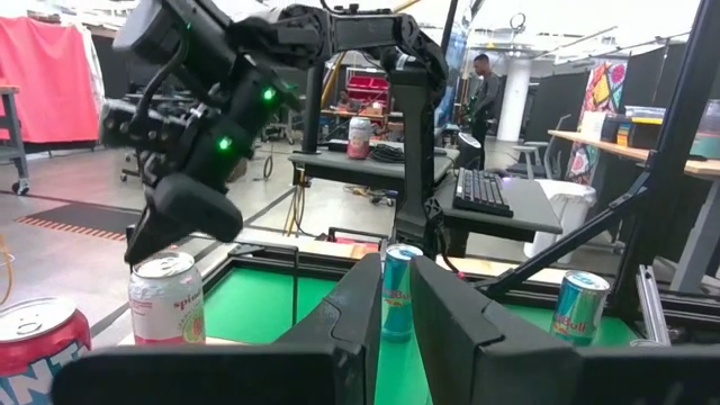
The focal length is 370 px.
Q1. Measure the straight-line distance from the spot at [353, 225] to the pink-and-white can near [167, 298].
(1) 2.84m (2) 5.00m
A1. 1

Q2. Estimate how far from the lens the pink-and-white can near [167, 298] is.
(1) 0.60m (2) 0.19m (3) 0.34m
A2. 3

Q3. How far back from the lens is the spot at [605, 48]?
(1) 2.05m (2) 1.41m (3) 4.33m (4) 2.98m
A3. 3

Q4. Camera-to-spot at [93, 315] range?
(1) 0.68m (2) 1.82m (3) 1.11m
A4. 2

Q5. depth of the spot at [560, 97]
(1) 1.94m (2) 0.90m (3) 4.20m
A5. 3

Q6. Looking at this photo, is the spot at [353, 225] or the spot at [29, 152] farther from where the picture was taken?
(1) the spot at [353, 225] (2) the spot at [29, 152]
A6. 2

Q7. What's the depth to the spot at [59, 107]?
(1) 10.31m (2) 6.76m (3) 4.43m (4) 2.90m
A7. 3

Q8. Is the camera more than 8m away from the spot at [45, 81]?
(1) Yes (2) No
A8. 2

